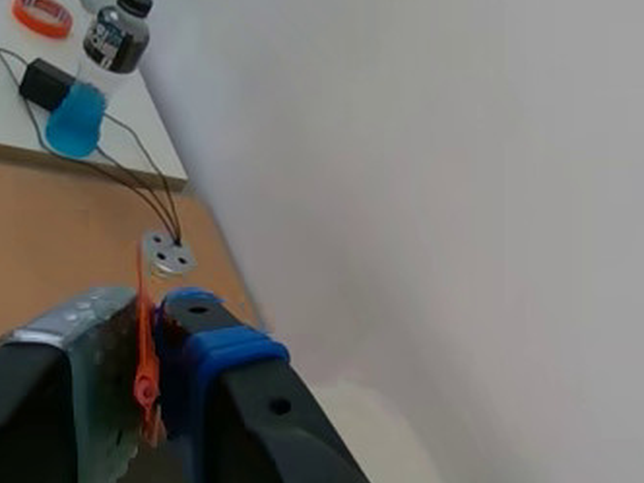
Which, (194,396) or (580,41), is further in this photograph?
(580,41)

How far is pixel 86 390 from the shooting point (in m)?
0.10

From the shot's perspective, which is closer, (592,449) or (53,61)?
(592,449)

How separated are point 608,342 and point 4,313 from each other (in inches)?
21.60

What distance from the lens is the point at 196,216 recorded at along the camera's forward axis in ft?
3.35

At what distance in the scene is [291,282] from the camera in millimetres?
916

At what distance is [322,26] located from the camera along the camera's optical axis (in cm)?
90.9

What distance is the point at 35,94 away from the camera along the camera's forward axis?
0.96m

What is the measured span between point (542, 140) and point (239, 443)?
0.65m

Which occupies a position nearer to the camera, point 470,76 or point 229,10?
point 470,76

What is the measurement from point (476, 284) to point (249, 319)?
0.31 metres

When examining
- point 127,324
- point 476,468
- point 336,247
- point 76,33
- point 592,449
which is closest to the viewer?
point 127,324

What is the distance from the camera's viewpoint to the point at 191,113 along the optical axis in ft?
3.62

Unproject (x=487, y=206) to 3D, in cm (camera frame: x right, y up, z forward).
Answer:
(15.0, 3.1, 72.7)

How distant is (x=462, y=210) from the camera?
746 mm

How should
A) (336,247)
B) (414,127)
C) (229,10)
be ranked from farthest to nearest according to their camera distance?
(229,10) → (336,247) → (414,127)

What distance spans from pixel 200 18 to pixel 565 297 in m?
0.68

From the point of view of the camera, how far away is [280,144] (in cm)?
95.1

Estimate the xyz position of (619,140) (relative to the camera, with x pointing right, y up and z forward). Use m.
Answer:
(0.234, 0.079, 0.643)

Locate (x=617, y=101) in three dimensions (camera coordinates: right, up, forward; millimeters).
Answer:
(233, 110, 647)

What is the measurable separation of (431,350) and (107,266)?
0.37 metres

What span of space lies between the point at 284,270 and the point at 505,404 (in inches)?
13.08

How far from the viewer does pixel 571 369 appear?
25.72 inches
